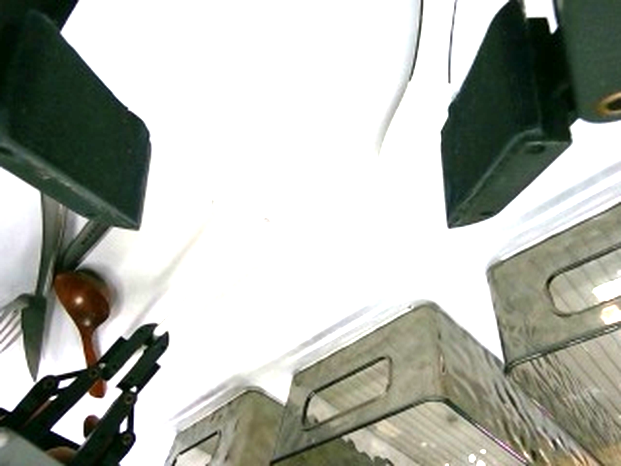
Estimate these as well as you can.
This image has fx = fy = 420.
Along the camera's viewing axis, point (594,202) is 22.4 cm out.
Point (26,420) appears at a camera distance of 22.6 cm.
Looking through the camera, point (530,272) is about 23.1 cm away.
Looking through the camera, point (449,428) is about 37.0 cm away.
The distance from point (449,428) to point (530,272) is 20.6 cm.
